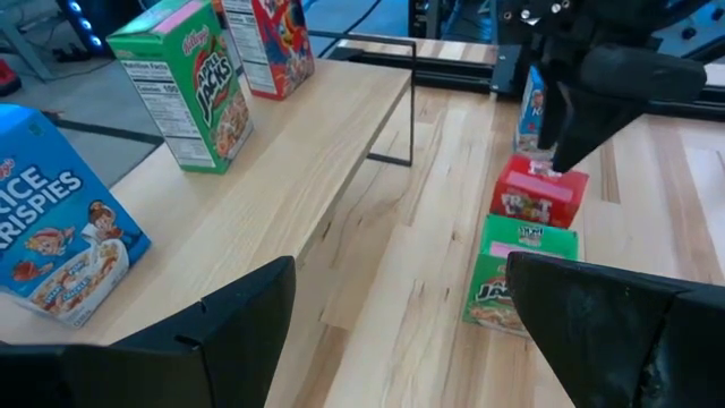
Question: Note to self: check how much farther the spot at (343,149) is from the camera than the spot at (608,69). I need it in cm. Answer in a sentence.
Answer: The spot at (343,149) is farther from the camera than the spot at (608,69) by 12.7 cm.

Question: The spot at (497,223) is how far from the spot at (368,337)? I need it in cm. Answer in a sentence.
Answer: A string stretched from the spot at (368,337) to the spot at (497,223) would measure 17.1 cm.

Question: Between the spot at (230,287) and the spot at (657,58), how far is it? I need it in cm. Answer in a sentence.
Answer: The segment joining the spot at (657,58) and the spot at (230,287) has a length of 25.5 cm.

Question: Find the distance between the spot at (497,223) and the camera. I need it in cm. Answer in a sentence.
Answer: The estimated depth of the spot at (497,223) from the camera is 30.5 cm.

